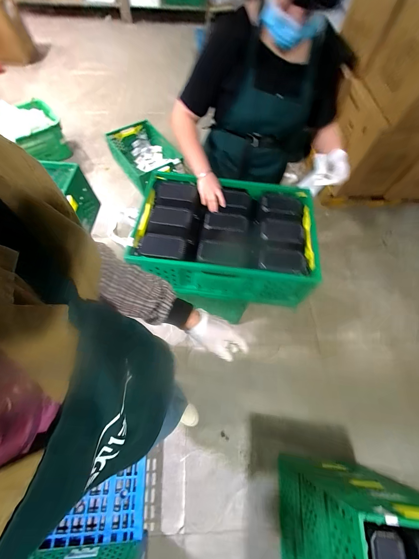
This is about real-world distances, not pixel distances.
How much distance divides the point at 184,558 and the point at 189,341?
99.0 cm

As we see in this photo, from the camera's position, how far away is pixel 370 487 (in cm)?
81.9

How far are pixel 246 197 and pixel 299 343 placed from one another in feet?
3.325

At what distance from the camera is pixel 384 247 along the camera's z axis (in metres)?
1.782

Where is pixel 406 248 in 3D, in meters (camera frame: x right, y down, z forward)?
(1.546, -0.240, 1.794)

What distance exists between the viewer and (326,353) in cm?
142.2

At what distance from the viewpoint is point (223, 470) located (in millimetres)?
1157

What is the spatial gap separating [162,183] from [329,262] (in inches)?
55.27

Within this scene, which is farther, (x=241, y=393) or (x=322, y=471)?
(x=241, y=393)

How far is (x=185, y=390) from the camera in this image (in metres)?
1.313

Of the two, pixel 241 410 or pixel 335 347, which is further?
pixel 335 347

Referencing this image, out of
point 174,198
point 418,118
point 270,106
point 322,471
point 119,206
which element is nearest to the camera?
point 270,106

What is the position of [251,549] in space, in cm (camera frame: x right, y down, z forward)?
(19.8, 126.3, 107.1)

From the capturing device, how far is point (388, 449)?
1298mm

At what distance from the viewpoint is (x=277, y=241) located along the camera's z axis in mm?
774

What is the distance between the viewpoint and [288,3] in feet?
1.568

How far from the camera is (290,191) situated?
0.890 m

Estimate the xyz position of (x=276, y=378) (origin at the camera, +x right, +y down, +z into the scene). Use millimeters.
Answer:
(391, 581, 1341)

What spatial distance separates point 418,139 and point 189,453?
218.5 centimetres

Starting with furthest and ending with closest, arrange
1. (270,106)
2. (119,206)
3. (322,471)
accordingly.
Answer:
1. (119,206)
2. (322,471)
3. (270,106)

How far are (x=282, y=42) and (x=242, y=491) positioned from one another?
5.721ft

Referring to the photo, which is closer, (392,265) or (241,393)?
(241,393)

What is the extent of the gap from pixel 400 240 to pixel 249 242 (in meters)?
1.744
